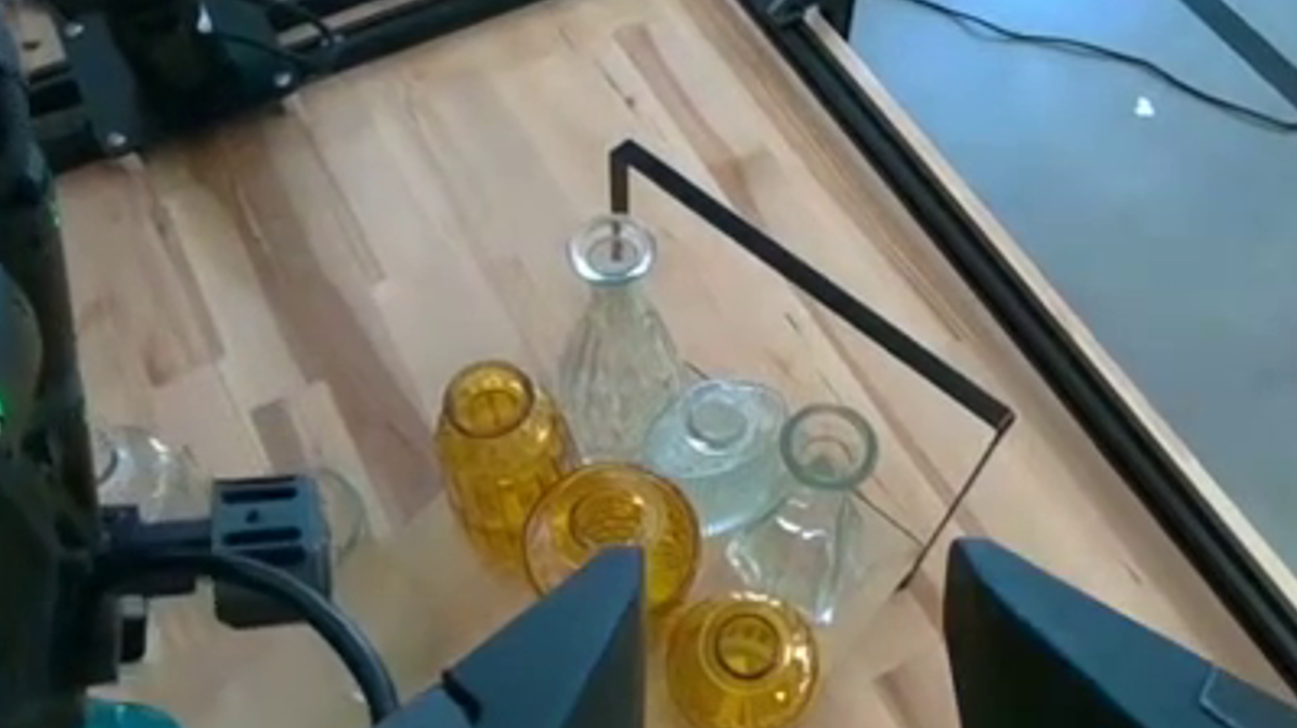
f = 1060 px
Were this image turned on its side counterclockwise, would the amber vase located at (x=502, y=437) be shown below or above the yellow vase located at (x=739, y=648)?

below

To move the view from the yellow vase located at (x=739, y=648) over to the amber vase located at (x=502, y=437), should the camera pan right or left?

left

